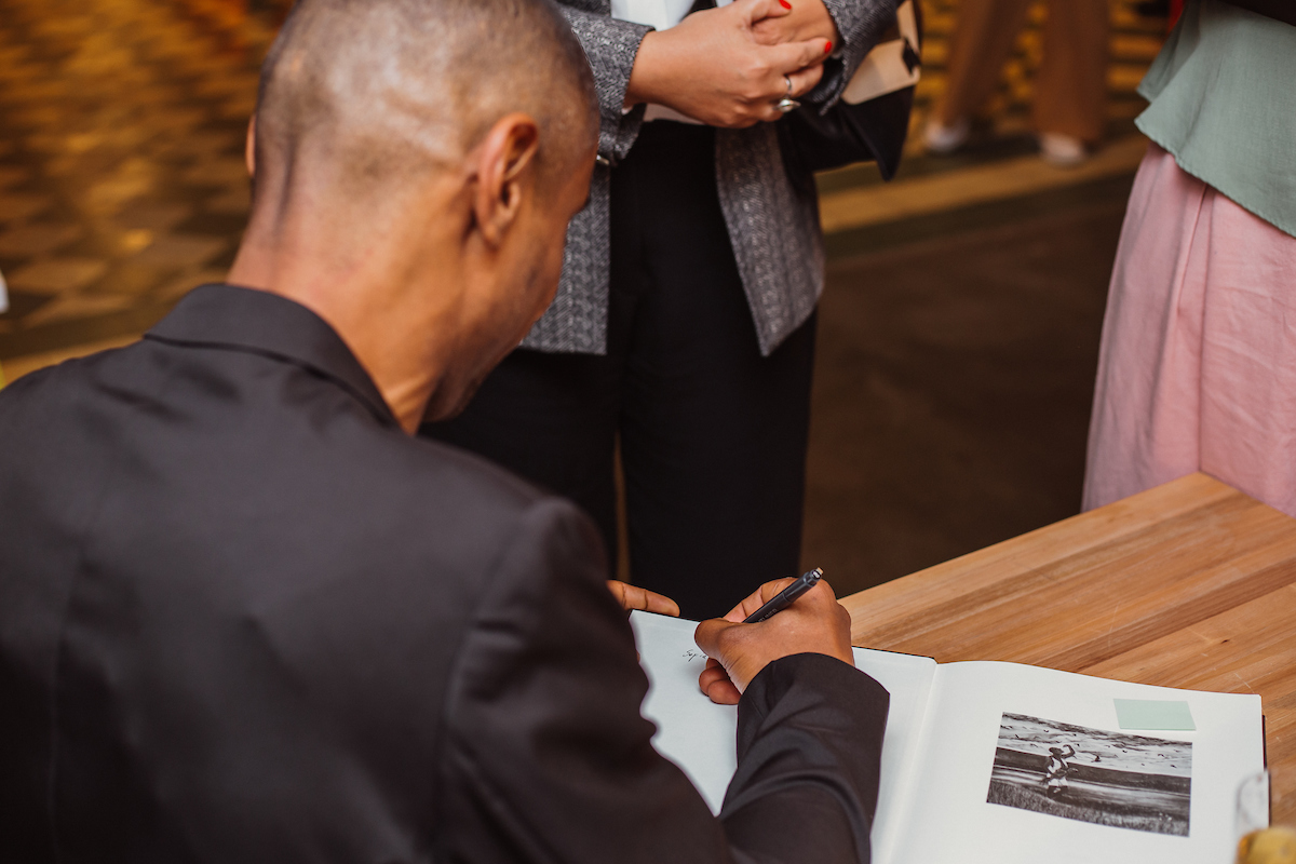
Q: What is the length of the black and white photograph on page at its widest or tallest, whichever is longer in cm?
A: ~15 centimetres
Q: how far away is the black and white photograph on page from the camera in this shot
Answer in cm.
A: ~141 centimetres
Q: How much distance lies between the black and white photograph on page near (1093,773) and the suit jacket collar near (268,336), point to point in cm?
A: ~71 centimetres
